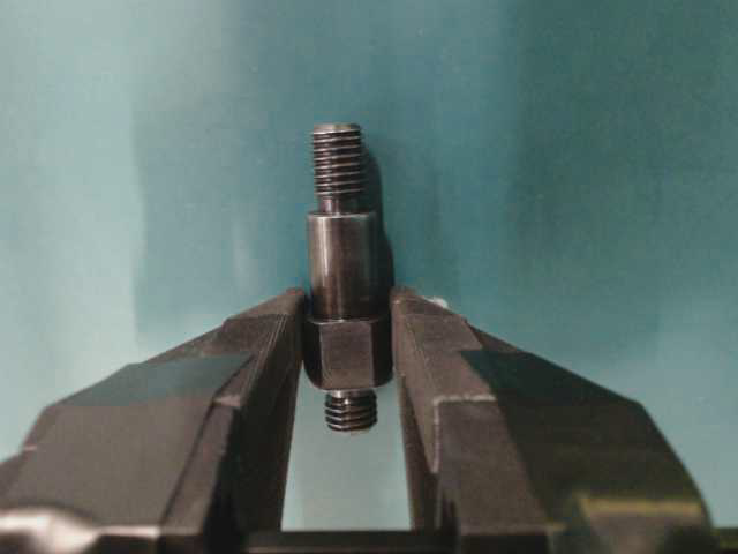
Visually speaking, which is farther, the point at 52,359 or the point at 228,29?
the point at 52,359

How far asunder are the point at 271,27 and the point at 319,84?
1.4cm

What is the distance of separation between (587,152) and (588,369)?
0.05 meters

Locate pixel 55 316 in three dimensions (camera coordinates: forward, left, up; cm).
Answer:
(16.2, 6.7, -0.6)

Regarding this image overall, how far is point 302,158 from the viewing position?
0.15 m

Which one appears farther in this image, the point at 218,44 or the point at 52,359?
the point at 52,359

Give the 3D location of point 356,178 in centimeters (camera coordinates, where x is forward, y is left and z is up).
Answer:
(16.1, 0.2, 2.4)

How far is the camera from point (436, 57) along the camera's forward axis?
14.8 centimetres

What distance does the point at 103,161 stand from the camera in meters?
0.15

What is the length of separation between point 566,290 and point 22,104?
11.9 centimetres

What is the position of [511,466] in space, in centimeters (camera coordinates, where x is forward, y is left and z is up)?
(7.2, -1.4, -1.7)

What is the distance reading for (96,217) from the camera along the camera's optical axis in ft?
0.51

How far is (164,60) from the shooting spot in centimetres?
14.6

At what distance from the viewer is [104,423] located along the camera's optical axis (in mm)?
79

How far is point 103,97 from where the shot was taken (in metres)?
0.15

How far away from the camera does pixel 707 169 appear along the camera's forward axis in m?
0.16

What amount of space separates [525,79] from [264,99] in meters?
0.05

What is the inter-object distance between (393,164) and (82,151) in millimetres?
63

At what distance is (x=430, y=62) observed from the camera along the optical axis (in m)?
0.15
